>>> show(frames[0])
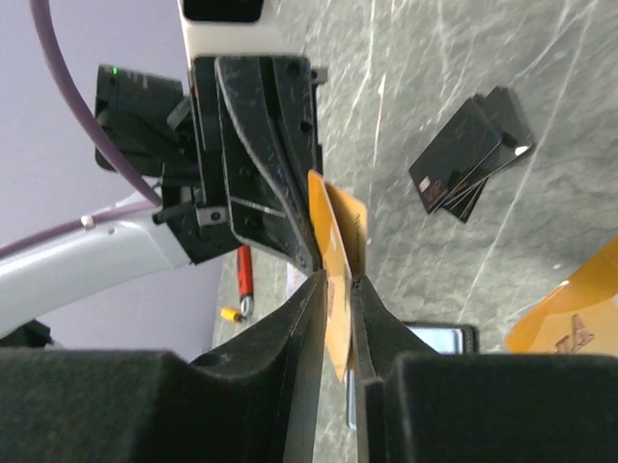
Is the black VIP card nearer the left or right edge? Right
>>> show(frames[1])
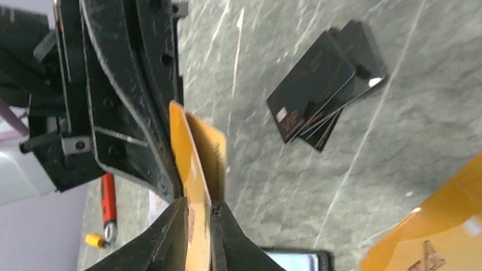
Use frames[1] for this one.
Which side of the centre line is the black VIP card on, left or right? Right
